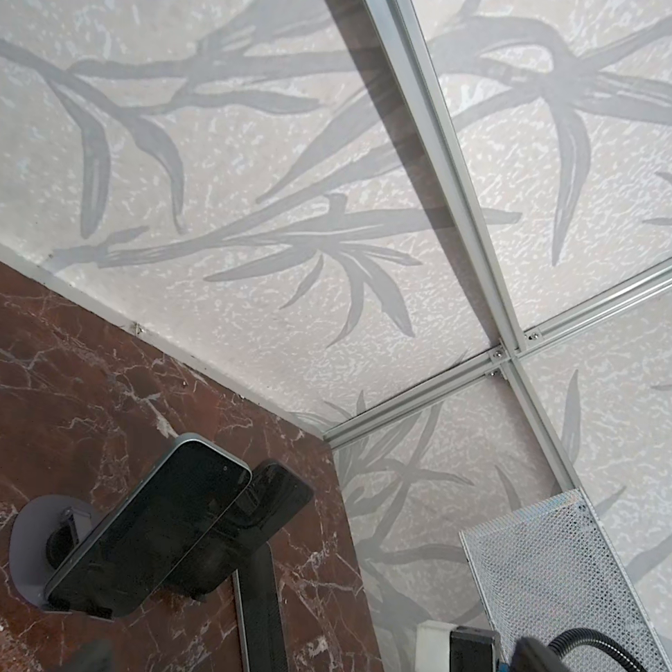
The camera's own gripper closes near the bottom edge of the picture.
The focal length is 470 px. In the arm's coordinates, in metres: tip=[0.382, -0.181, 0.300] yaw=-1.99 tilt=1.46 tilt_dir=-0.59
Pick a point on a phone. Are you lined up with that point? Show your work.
Phone: pixel (119, 563)
Spot straight below the gripper: left of the image
Offset right in the image ≈ 0.082 m
Offset up in the image ≈ 0.146 m
Image right, in the arm's axes = (cos(yaw), sin(yaw)) = (cos(-1.99), sin(-1.99)) = (-0.407, -0.913)
Image up, in the arm's axes = (-sin(yaw), cos(yaw)) = (0.913, -0.407)
Move = offset right × image right + offset up × image up = 0.082 × (-0.407, -0.913) + 0.146 × (0.913, -0.407) = (0.100, -0.134) m
Target = tip + move = (0.382, -0.181) + (0.100, -0.134) = (0.482, -0.315) m
Distance to move = √(0.100² + (-0.134)²) = 0.167 m
Lined up (within 0.02 m)? 0.167 ≥ 0.02, so no
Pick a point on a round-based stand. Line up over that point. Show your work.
Round-based stand: pixel (41, 514)
Spot straight below the gripper: left of the image
Offset right in the image ≈ 0.046 m
Offset up in the image ≈ 0.192 m
Image right, in the arm's axes = (cos(yaw), sin(yaw)) = (cos(-1.99), sin(-1.99)) = (-0.407, -0.913)
Image up, in the arm's axes = (-sin(yaw), cos(yaw)) = (0.913, -0.407)
Move = offset right × image right + offset up × image up = 0.046 × (-0.407, -0.913) + 0.192 × (0.913, -0.407) = (0.157, -0.120) m
Target = tip + move = (0.382, -0.181) + (0.157, -0.120) = (0.539, -0.301) m
Distance to move = √(0.157² + (-0.120)²) = 0.198 m
Lined up to begin with (within 0.02 m)? 0.198 ≥ 0.02, so no
